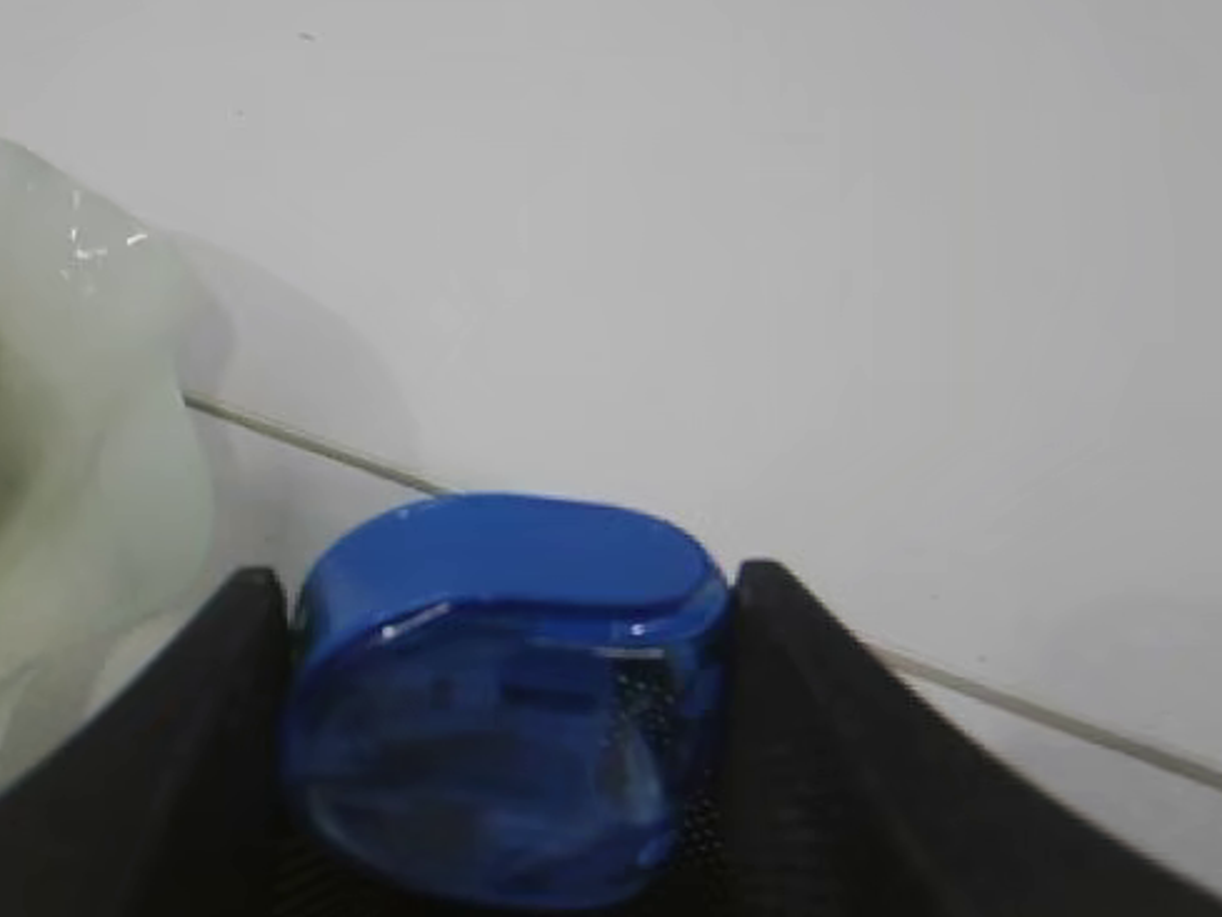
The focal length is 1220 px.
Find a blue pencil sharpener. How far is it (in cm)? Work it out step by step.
Pixel: (501, 725)
Edges: (297, 678), (719, 723)
Span in pixels = √((719 − 297)² + (723 − 678)²) = 424 px
True span ≈ 3.9 cm
Depth = focal length × true span ÷ span in pixels = 1220 × 3.9 ÷ 424 = 11.2 cm
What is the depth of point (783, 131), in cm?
40.5
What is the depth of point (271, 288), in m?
0.351
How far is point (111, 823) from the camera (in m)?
0.076
